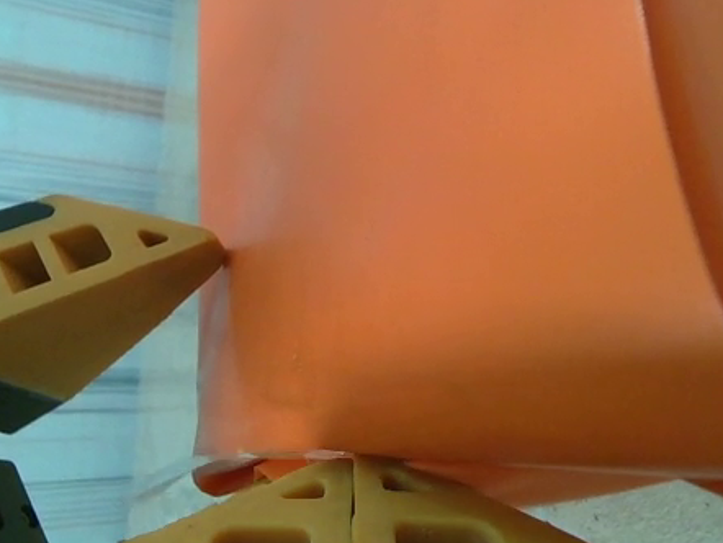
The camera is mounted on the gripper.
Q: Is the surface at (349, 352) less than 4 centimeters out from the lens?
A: no
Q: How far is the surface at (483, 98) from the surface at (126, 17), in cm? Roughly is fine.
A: distance from the surface at (483, 98) to the surface at (126, 17) is roughly 69 centimeters
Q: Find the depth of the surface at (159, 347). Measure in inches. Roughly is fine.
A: The surface at (159, 347) lies at roughly 23 inches from the camera.
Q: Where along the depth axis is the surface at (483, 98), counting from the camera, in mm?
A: The range from the camera to the surface at (483, 98) is 67 millimeters.
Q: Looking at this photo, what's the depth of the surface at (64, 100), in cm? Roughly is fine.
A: The camera sees the surface at (64, 100) at a depth of 64 centimeters.
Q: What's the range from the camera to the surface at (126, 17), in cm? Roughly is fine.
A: Looking through the camera, the surface at (126, 17) is about 65 centimeters away.
